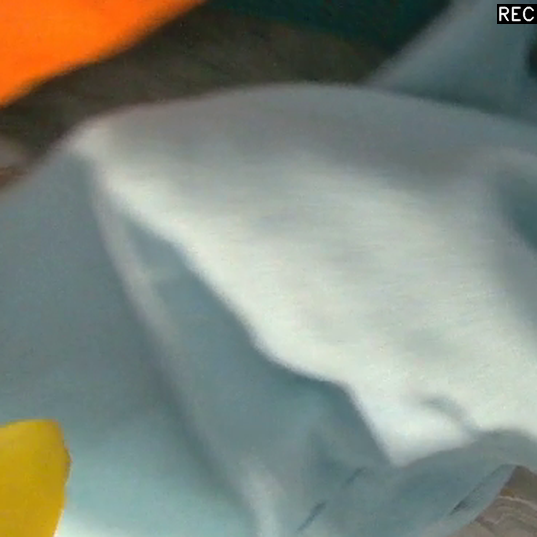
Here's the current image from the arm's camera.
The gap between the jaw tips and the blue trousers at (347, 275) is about 8.5 centimeters.
